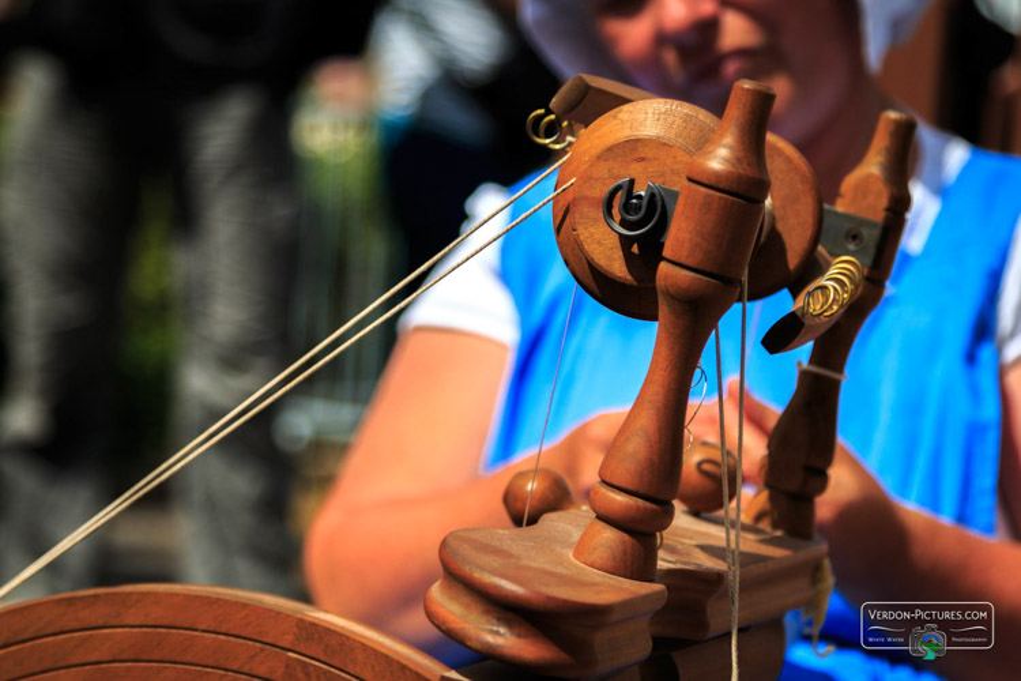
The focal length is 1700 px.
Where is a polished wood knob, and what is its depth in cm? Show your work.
Position in the image: (539, 492)
Endpoints: (504, 505), (569, 486)
Apparent span = √((569 - 504)² + (505 - 486)²) = 68 px
Actual span ≈ 3.2 cm
Depth = focal length · actual span / apparent span = 1700 · 3.2 / 68 = 80.0 cm
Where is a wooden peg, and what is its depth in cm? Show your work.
Position in the image: (679, 334)
Endpoints: (610, 571), (757, 85)
Apparent span = √((757 - 610)² + (571 - 85)²) = 508 px
Actual span ≈ 21.1 cm
Depth = focal length · actual span / apparent span = 1700 · 21.1 / 508 = 70.6 cm
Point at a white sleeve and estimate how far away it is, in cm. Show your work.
Position in the image: (471, 281)
Endpoints: (459, 330), (494, 185)
Apparent span = √((494 - 459)² + (330 - 185)²) = 149 px
Actual span ≈ 10.8 cm
Depth = focal length · actual span / apparent span = 1700 · 10.8 / 149 = 123.2 cm
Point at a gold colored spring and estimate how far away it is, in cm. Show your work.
Position in the image: (835, 288)
Endpoints: (809, 315), (858, 262)
Apparent span = √((858 - 809)² + (315 - 262)²) = 72 px
Actual span ≈ 3.3 cm
Depth = focal length · actual span / apparent span = 1700 · 3.3 / 72 = 77.9 cm
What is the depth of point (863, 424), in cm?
109.5
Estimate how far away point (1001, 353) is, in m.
1.105
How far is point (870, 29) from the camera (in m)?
1.127
